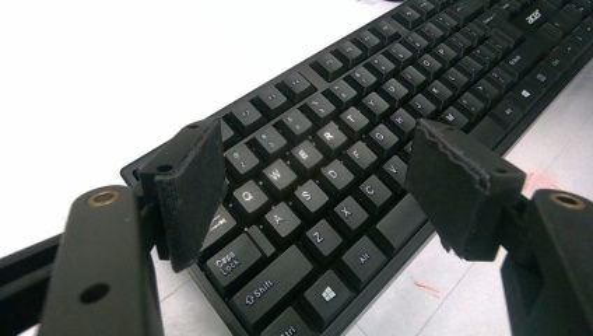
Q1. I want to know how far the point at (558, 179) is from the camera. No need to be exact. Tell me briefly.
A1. The point at (558, 179) sits 20 cm from the camera.

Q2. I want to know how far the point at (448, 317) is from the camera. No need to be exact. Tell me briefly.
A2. The point at (448, 317) sits 15 cm from the camera.

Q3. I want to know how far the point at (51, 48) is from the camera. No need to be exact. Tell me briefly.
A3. The point at (51, 48) sits 21 cm from the camera.

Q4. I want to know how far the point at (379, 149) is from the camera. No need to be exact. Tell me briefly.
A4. The point at (379, 149) sits 17 cm from the camera.

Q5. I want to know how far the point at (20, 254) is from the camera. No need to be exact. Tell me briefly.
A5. The point at (20, 254) sits 7 cm from the camera.

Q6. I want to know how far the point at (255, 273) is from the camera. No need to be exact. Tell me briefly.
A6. The point at (255, 273) sits 14 cm from the camera.

